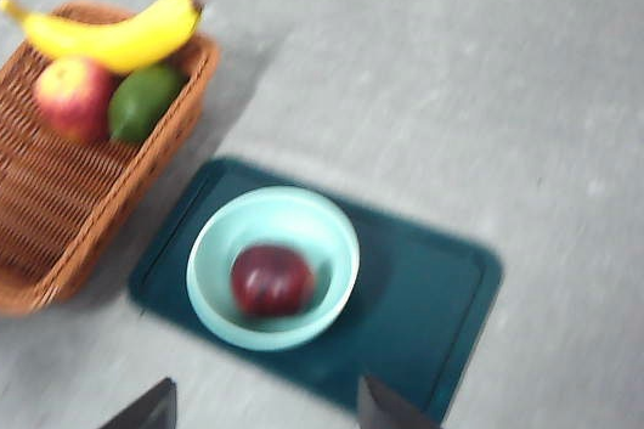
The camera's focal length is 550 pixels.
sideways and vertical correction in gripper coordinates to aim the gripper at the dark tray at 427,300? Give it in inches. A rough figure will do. right 5 inches, down 4 inches
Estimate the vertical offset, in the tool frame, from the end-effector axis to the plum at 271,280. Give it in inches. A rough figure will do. down 3 inches
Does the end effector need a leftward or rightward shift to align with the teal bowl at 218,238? left
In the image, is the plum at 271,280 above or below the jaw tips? above
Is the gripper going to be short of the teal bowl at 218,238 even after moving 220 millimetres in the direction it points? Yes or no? yes
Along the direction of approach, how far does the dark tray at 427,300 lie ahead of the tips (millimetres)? 269 millimetres
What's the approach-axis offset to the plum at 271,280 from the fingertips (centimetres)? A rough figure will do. 24 centimetres
